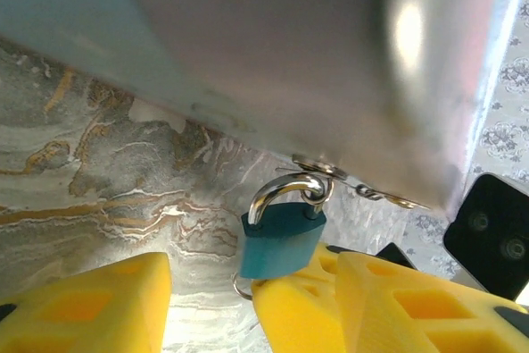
**Does the TCP fall short of the tiny padlock after 1 inch along its heading? True or false?**
False

